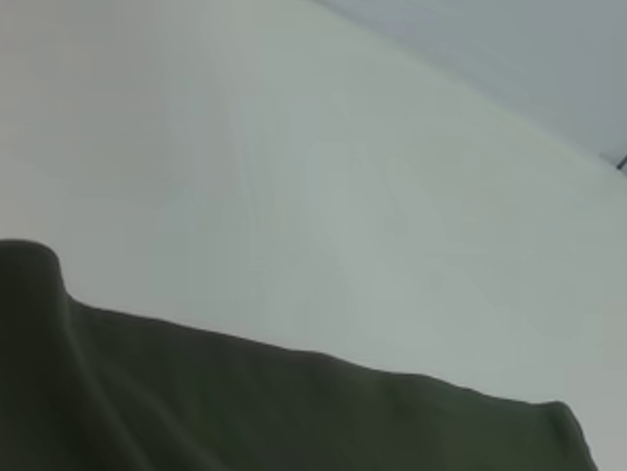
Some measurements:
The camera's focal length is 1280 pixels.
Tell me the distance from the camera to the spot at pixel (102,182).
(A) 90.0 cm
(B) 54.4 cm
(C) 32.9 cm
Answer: B
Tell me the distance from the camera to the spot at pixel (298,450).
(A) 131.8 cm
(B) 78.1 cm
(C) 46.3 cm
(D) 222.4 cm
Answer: C
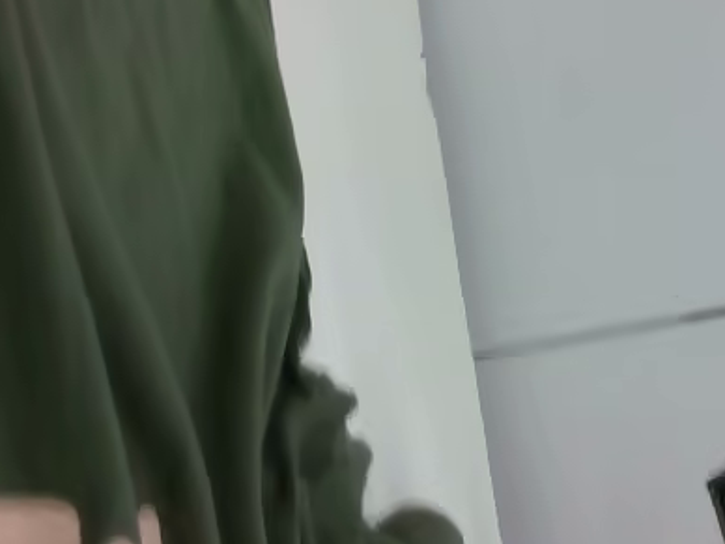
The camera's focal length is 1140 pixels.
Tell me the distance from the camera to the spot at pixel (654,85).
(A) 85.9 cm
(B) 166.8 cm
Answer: A
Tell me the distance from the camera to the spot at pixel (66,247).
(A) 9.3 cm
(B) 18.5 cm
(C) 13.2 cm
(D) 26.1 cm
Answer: D
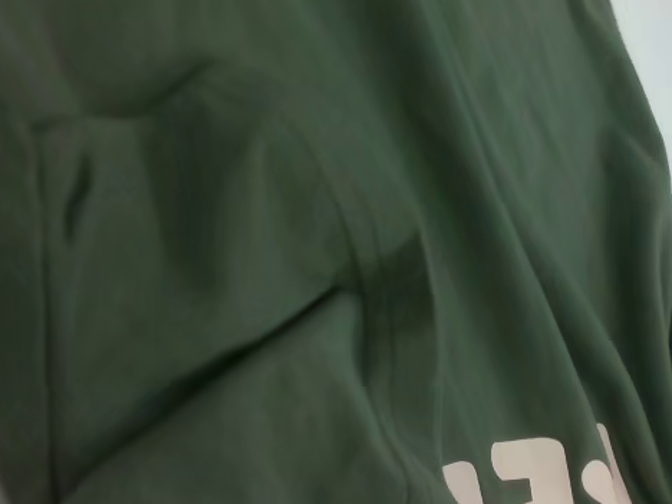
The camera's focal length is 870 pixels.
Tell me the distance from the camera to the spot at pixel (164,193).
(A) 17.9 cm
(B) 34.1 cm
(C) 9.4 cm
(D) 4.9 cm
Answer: A
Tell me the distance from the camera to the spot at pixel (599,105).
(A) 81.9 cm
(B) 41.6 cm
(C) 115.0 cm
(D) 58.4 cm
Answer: B
